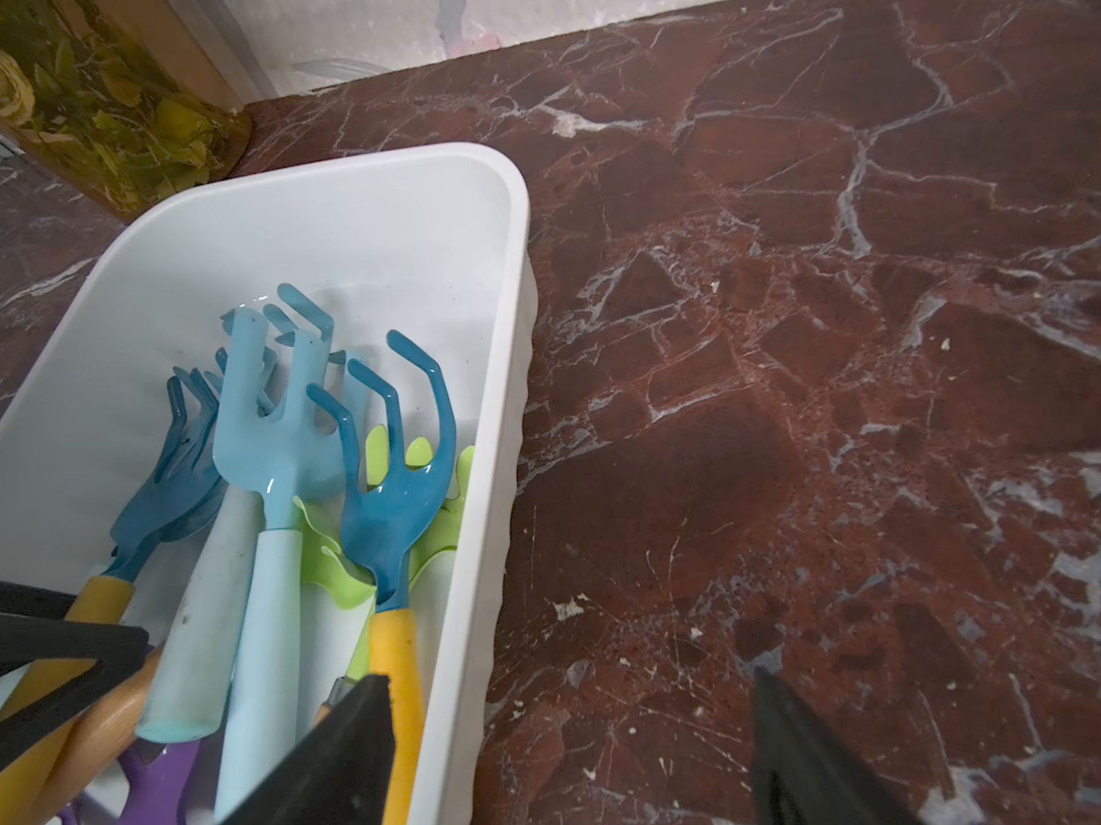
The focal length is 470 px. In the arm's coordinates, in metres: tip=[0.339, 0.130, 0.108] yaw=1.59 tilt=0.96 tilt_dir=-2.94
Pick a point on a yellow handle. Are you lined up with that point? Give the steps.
Yellow handle: pixel (105, 601)
Spot straight below the gripper: (632, 689)
Error right in the picture ≈ -0.223 m
Error up in the picture ≈ 0.029 m
Picture right, in the arm's axes = (cos(yaw), sin(yaw)) = (cos(1.59), sin(1.59)) = (-0.019, 1.000)
Picture up, in the arm's axes = (-sin(yaw), cos(yaw)) = (-1.000, -0.019)
Move = error right · picture right + error up · picture up = -0.223 · (-0.019, 1.000) + 0.029 · (-1.000, -0.019) = (-0.025, -0.224) m
Target = tip + move = (0.339, 0.130) + (-0.025, -0.224) = (0.314, -0.094) m
Distance to move = √((-0.025)² + (-0.224)²) = 0.225 m
Lined up (within 0.02 m)? 0.225 ≥ 0.02, so no
